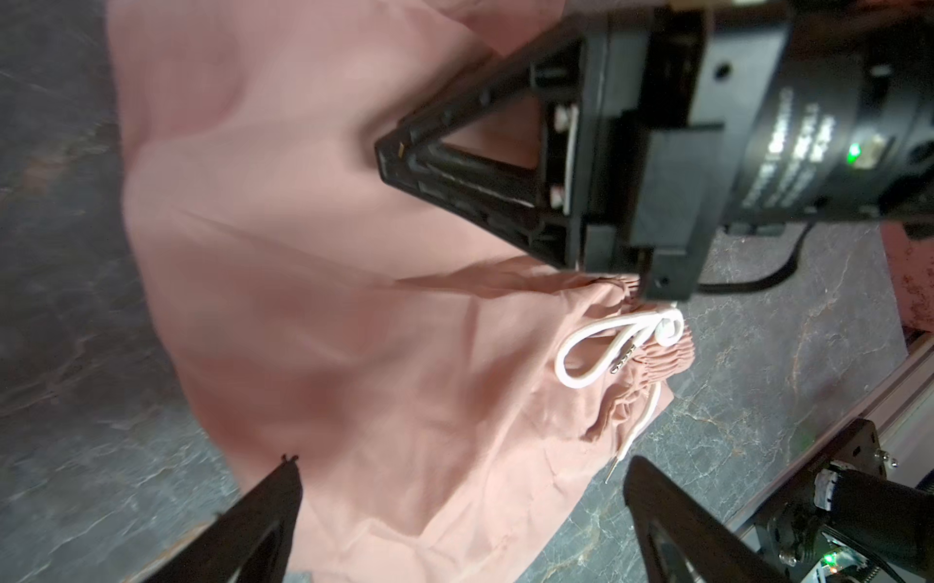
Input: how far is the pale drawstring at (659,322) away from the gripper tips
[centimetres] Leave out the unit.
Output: 16.5
